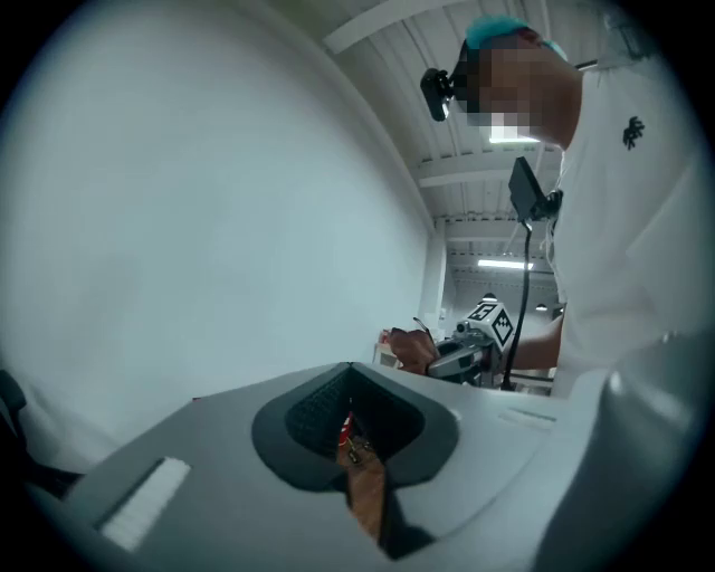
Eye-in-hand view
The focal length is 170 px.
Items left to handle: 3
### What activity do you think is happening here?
Someone wearing a head-mounted device seems to be handling a brown item with a hand-held gripper.

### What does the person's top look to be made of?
It looks like it is made of soft fabric.

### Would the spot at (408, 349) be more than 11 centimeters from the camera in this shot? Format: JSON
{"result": true}

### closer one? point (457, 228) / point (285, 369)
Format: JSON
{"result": "point (285, 369)"}

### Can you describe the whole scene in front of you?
A person in a white top stands on the right of an indoor space with pale walls and strip lights on the ceiling, near a device carrying a cube with black-and-white markers. In the foreground is a grey surface with a dark, pointed opening, where a brown item with a bit of red shows. A plain pale wall fills much of the left side.

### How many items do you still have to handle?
3 items

